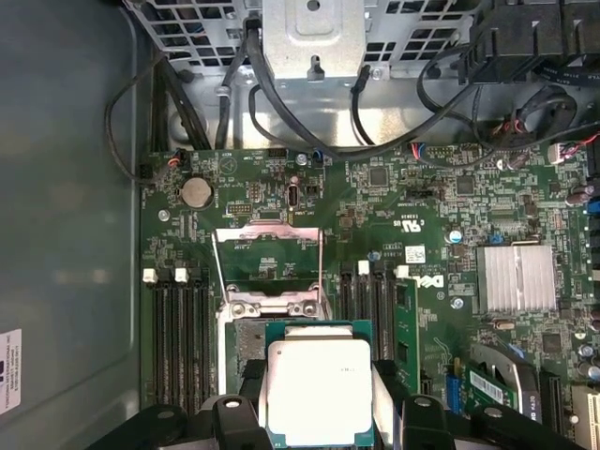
1. Planning a pinch grasp on the ribbed silver heatsink: how wide is it?
1.9 in
2. Range to the ribbed silver heatsink?
9.2 in
